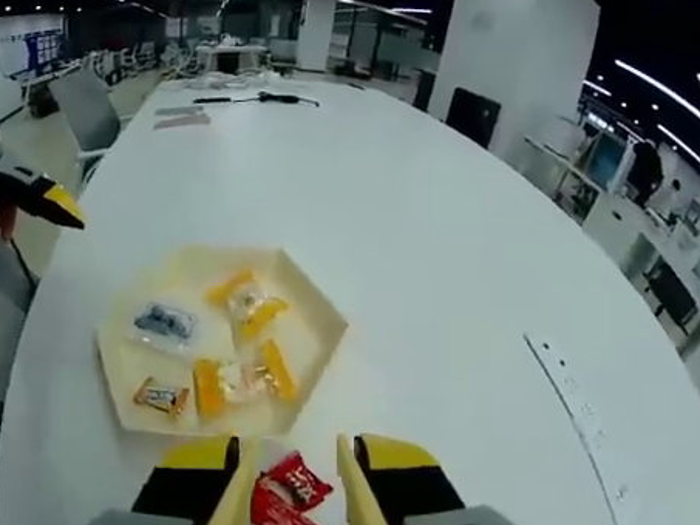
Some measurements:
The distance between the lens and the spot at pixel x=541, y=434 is ten inches.
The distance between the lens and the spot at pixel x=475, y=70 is ninety-seven inches.
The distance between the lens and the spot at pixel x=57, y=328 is nine inches.
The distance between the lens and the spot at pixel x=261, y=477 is seven inches.
